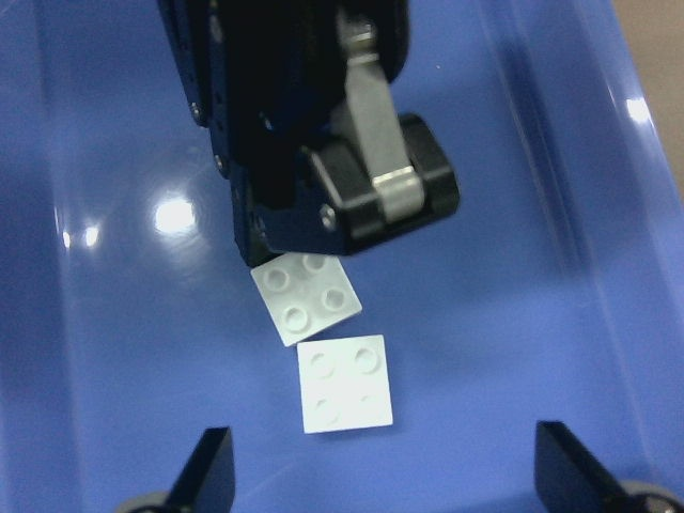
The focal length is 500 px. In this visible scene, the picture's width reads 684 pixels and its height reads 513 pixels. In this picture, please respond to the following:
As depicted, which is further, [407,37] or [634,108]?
[634,108]

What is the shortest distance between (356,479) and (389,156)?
143mm

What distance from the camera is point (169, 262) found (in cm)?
20.5

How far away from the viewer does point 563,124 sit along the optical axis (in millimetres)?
207

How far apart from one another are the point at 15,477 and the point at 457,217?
0.622 feet

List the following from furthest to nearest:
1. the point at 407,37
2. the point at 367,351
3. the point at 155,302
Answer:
the point at 155,302 → the point at 367,351 → the point at 407,37

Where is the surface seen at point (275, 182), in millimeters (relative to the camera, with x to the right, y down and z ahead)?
(-17, -18, 120)

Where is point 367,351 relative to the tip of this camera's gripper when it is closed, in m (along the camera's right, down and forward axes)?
(-0.004, -0.024, 0.019)

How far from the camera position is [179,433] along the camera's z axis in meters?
0.194

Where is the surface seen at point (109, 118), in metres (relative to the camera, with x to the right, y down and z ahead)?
(-0.102, -0.060, 0.216)

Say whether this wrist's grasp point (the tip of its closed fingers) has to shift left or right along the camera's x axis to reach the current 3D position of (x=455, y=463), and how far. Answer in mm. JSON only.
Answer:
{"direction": "right", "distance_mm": 31}

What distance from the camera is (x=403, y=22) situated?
84mm

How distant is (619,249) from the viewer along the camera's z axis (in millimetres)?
191

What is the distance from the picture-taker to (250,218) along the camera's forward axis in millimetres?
150

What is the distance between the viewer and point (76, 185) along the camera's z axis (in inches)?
8.30

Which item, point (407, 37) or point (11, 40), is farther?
point (11, 40)

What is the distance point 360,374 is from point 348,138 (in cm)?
10.8

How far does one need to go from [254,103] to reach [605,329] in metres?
0.169

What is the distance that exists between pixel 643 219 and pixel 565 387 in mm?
70

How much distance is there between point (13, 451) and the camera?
17.2cm

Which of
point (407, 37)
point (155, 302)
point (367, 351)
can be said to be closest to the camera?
point (407, 37)

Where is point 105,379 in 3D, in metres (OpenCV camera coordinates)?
(-0.095, 0.049, 0.197)

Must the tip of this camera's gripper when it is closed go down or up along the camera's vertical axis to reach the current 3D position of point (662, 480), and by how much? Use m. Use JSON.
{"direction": "down", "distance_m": 0.027}

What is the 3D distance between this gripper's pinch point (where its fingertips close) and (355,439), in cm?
3.6

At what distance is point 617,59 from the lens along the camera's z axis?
0.616 feet

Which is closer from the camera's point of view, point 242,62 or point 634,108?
point 242,62

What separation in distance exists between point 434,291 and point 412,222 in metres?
0.113
